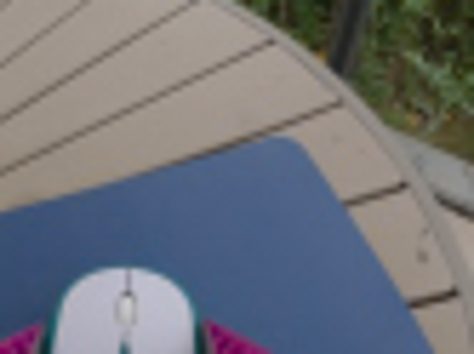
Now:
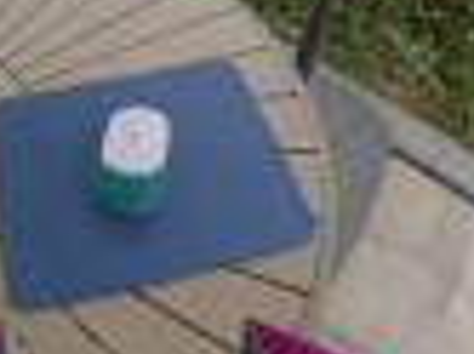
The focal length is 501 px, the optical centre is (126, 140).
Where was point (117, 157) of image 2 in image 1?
out of view
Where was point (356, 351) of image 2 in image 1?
out of view
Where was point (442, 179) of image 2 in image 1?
out of view
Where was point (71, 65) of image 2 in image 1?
out of view
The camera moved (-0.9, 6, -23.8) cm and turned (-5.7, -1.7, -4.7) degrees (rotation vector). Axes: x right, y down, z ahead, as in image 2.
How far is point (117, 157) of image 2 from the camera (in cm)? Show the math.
Same point in image 1: out of view, so can't triangulate
Estimated depth ≈ 38.6 cm
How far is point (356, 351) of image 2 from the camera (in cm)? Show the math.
Same point in image 1: out of view, so can't triangulate
Estimated depth ≈ 102.6 cm
